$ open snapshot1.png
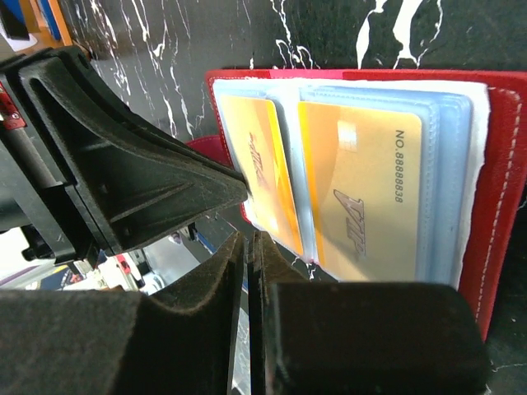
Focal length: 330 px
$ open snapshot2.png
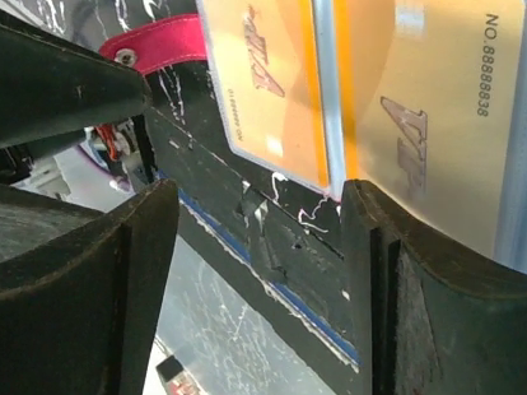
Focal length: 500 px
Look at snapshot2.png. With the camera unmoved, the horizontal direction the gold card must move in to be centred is left.
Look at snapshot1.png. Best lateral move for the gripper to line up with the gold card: right.
